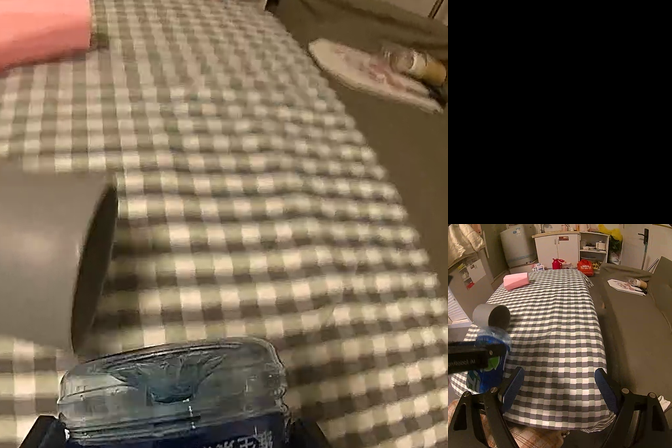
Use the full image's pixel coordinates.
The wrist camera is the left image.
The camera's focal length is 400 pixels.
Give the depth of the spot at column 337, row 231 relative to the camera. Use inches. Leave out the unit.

9.5

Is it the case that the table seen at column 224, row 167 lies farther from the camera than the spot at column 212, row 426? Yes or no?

Yes

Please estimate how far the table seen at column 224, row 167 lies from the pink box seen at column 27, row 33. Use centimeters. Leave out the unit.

17.9

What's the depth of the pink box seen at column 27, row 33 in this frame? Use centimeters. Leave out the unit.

25.2

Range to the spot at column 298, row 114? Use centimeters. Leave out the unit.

31.1

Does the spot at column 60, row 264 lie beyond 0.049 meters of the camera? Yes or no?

Yes

